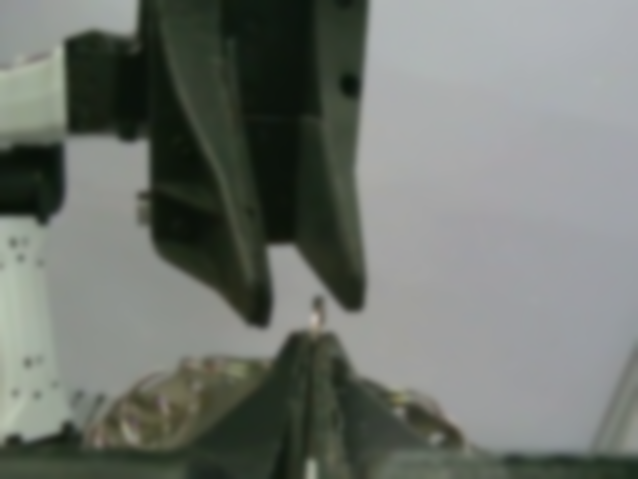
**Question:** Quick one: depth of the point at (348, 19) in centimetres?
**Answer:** Close to 21.3 cm.

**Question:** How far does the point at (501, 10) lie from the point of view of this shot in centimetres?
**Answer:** Maybe 75.7 cm.

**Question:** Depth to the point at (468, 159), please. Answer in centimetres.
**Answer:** Roughly 80.5 cm from the viewpoint.

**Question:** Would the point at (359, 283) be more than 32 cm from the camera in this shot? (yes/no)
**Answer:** no

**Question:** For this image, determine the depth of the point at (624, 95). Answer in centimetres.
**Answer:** Approximately 79.5 cm.

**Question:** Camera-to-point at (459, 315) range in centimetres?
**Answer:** I'd estimate 86.6 cm.

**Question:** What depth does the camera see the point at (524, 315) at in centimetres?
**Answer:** Estimated at 87.2 cm.

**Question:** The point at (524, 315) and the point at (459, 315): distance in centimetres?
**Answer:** About 9.6 cm apart.

